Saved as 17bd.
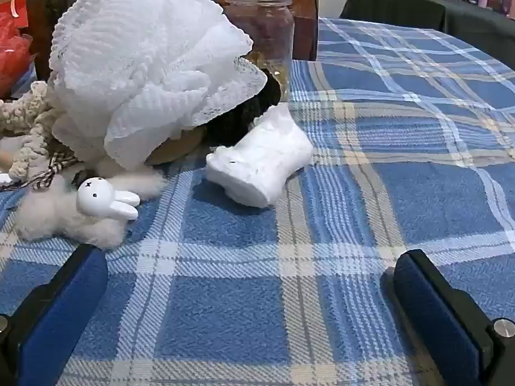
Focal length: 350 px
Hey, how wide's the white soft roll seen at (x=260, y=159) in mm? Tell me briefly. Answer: Maybe 27 millimeters.
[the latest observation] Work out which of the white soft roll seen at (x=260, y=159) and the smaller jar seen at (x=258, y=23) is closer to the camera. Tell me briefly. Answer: The white soft roll.
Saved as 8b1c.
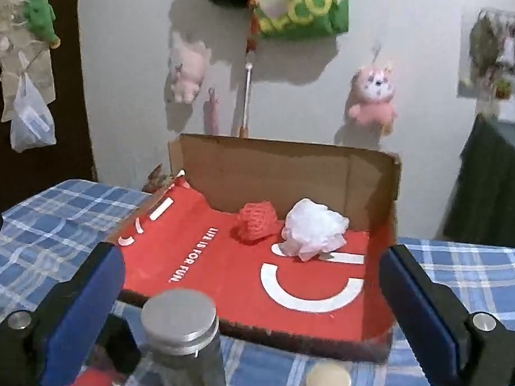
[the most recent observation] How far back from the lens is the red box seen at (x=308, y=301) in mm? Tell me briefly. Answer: Close to 397 millimeters.
